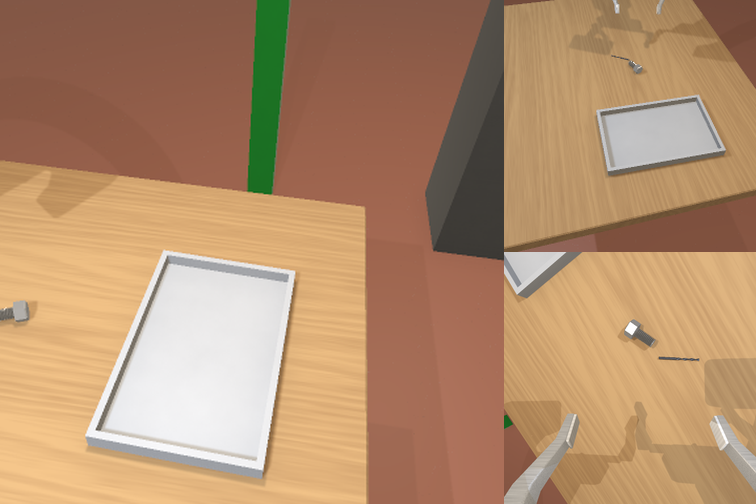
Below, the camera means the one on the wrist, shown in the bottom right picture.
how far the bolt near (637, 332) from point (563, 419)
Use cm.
17.0 cm

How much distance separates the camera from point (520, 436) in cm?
141.7 cm

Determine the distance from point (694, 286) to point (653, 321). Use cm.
5.8 cm

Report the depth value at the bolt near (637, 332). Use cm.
19.5 cm

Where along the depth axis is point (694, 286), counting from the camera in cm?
18.9 cm

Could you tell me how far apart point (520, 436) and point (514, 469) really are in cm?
35.1 cm

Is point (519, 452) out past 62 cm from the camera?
Yes

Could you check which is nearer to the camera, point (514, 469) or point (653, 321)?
Point (653, 321)

